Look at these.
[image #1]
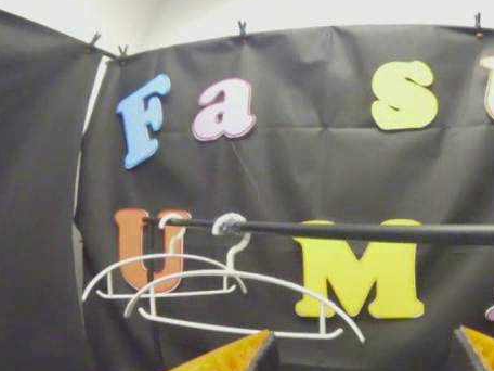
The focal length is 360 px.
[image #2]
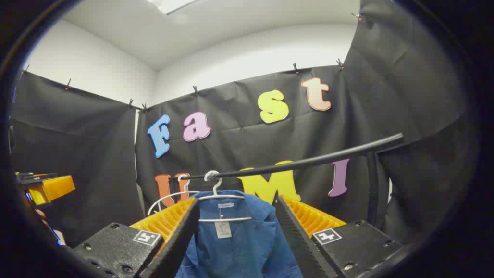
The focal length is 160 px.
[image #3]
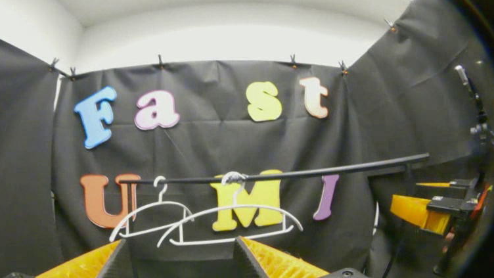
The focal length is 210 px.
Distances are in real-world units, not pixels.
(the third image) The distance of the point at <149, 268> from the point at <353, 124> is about 127.6 centimeters.
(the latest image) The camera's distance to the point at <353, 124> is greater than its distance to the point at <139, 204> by 23.5 centimeters.
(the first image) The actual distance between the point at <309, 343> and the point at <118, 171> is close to 86.1 centimeters.
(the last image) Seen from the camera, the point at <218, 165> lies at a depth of 93.3 centimeters.
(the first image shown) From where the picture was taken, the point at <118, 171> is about 115.4 centimeters away.
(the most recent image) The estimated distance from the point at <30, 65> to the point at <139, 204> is 99.7 centimeters.
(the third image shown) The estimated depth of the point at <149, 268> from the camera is 70.5 centimeters.
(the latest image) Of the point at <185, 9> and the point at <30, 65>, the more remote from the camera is the point at <185, 9>.
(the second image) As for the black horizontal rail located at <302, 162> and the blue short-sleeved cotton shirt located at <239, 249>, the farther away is the blue short-sleeved cotton shirt.
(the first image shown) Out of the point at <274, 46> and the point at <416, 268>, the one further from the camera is the point at <274, 46>.
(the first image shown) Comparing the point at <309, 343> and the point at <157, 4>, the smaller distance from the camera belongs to the point at <309, 343>.
